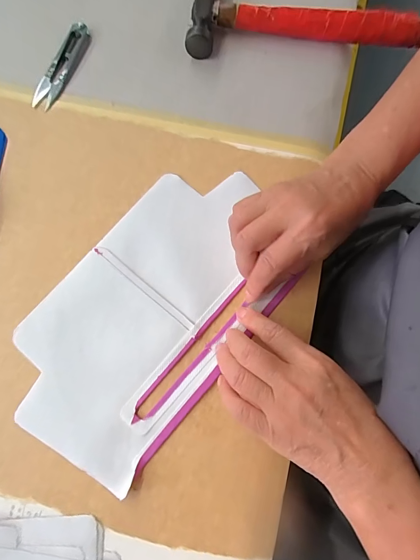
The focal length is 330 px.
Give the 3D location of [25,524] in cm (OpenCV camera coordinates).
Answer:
(-15.0, 19.9, 26.9)

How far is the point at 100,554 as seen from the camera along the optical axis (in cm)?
26.4

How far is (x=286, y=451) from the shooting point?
0.771 feet

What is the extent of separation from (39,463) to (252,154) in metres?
0.340

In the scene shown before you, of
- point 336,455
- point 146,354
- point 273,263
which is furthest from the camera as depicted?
point 146,354

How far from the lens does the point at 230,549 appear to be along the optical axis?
0.265 meters

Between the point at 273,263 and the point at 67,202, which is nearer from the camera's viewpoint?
the point at 273,263

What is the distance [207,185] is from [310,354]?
18.6cm

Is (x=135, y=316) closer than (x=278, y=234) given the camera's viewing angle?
No

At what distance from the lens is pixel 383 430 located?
0.731ft

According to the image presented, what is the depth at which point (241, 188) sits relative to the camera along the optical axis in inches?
12.58

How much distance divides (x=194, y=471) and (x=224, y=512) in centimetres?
3.9

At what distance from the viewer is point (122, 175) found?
324mm

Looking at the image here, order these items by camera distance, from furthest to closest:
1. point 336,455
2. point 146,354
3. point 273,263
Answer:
1. point 146,354
2. point 273,263
3. point 336,455

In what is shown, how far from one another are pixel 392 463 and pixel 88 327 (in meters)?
0.253

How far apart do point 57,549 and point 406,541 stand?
10.02 inches

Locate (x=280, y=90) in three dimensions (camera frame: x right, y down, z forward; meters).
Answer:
(0.074, -0.197, 0.345)

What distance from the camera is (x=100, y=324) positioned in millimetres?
298

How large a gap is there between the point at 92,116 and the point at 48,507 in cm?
36.2

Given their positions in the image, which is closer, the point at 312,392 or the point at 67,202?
the point at 312,392

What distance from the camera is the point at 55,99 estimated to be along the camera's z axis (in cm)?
34.2

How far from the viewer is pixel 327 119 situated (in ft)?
1.136

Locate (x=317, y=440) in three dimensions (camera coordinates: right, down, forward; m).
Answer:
(0.072, 0.108, 0.223)
